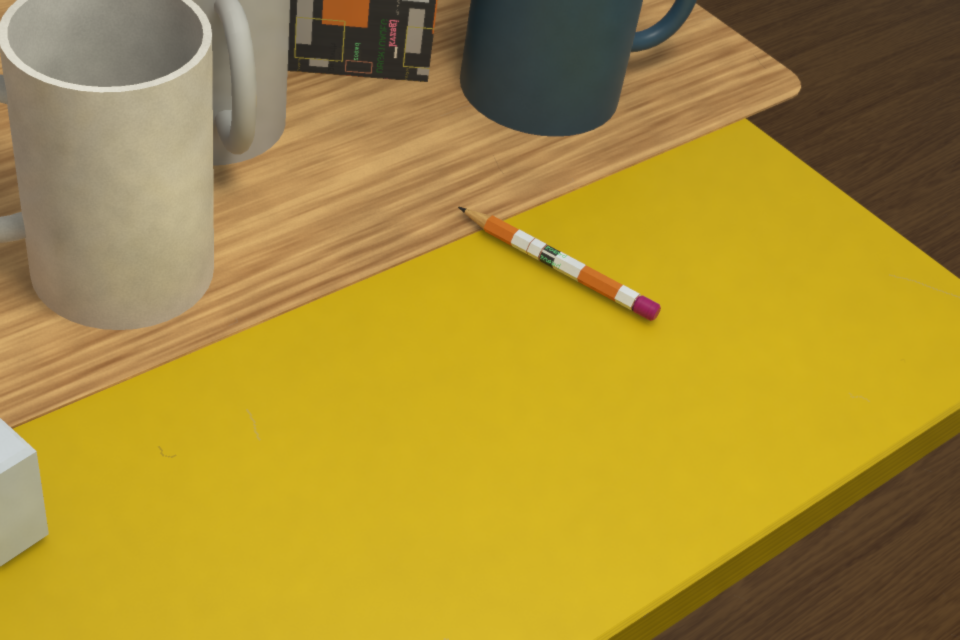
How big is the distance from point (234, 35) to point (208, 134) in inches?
2.14

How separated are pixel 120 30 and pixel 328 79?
0.531 feet

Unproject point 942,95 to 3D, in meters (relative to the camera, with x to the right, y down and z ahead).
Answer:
(0.702, -0.341, 2.110)

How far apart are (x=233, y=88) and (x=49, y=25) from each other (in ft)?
0.246

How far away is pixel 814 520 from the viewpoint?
1.769 ft

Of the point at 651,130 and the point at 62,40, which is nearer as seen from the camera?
the point at 62,40

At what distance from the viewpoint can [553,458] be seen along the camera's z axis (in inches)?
20.54

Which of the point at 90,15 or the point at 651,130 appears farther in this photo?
the point at 651,130

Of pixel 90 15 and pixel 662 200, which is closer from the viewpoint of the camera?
pixel 90 15

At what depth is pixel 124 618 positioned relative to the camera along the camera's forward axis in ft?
1.477

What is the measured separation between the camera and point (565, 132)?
0.663 m

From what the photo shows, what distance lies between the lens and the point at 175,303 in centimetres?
54.2

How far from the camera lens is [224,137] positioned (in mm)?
587

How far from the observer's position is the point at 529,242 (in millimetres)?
595

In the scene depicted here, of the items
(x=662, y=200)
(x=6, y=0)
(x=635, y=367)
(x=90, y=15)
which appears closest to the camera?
(x=90, y=15)

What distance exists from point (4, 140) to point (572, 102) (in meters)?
0.256

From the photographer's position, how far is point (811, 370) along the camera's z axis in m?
0.573

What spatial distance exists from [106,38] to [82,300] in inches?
3.92

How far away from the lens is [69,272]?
0.520 metres

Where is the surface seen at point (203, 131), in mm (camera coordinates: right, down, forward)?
(-100, -68, 503)

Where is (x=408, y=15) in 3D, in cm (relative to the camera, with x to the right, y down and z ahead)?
(-3.4, -14.3, 65.4)

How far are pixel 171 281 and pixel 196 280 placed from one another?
0.050ft

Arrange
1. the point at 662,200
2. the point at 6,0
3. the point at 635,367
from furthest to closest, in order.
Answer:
1. the point at 6,0
2. the point at 662,200
3. the point at 635,367
